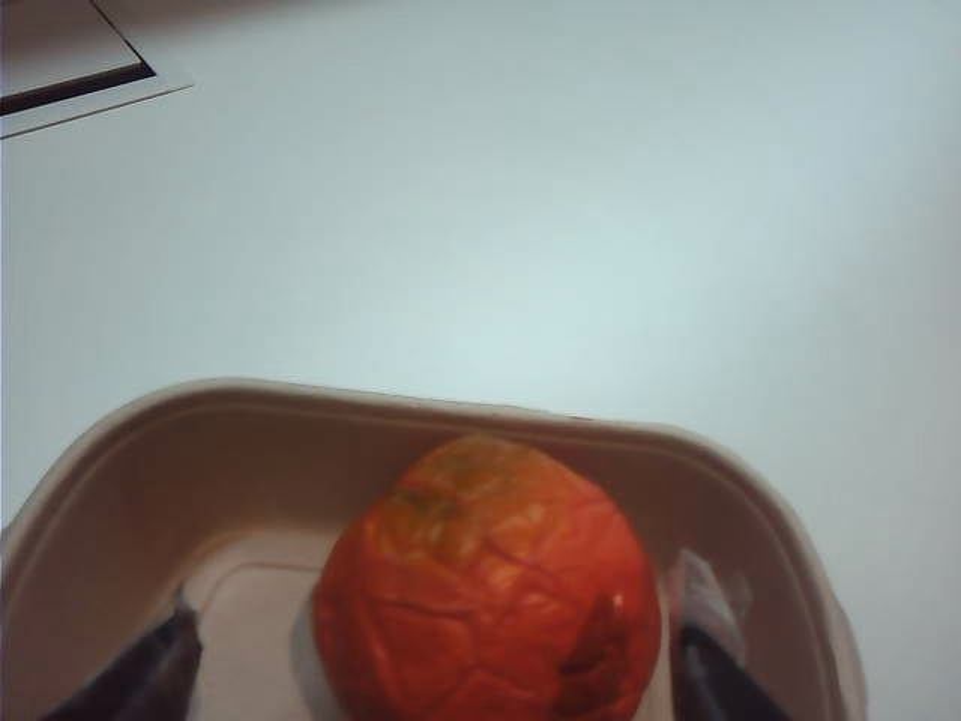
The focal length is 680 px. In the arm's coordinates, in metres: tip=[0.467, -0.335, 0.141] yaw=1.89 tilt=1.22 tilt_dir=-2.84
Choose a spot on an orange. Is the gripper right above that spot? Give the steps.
Orange: at (491, 589)
Going straight down, the gripper lands at: (424, 700)
Offset right in the image: about 0.011 m
Offset up in the image: about 0.017 m
Image right, in the arm's axes = (cos(yaw), sin(yaw)) = (cos(1.89), sin(1.89)) = (-0.314, 0.949)
Image up, in the arm's axes = (-sin(yaw), cos(yaw)) = (-0.949, -0.314)
Move = offset right * image right + offset up * image up = 0.011 * (-0.314, 0.949) + 0.017 * (-0.949, -0.314) = (-0.020, 0.005) m
Target = tip + move = (0.467, -0.335) + (-0.020, 0.005) = (0.447, -0.330) m
Length of the move = sqrt((-0.020)^2 + 0.005^2) = 0.021 m
Lined up (within 0.02 m)? 0.021 >= 0.02, so no
